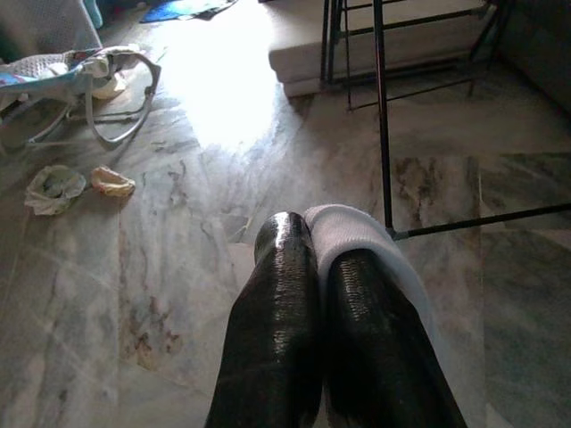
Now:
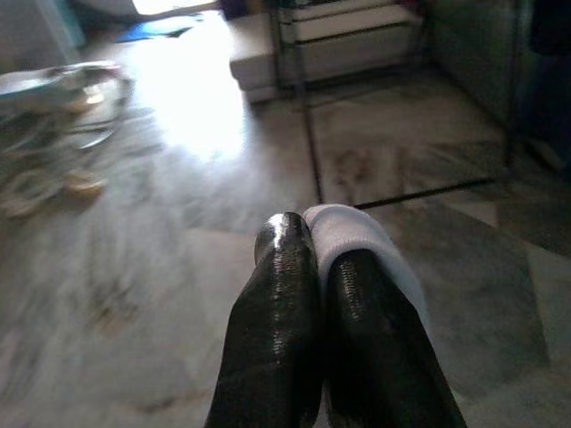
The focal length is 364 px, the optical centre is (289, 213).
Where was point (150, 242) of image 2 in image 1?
[189, 258]
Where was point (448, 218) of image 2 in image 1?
[535, 246]
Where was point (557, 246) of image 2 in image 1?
out of view
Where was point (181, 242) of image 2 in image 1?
[224, 259]
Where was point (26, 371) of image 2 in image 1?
[55, 405]
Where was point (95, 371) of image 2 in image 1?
[132, 411]
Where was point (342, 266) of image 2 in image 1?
on the gripper
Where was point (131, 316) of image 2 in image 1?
[172, 347]
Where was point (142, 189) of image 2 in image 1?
[177, 192]
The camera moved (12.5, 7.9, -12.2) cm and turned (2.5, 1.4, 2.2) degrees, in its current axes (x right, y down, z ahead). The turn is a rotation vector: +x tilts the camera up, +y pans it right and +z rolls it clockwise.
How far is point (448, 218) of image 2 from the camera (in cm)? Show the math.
Match in image 1: (535, 246)
Lens distortion: small
Without the rotation = (535, 246) rotated by (-2.5, -1.4, -2.2) degrees = (525, 252)
Parallax in x = 525 - 448 = 77 px
Pixels from centre = 525 - 289 = 236 px
Depth = (focal length * move right - pixels from centre * move ahead) / parallax = (364 * 12.5 - 236 * (-12.2)) / 77 = (4550 - (-2879.2)) / 77 = 7429.2 / 77 = 96.5 cm
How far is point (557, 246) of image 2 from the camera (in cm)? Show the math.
Match in image 1: out of view, so can't triangulate
Estimated depth ~ 86.0 cm
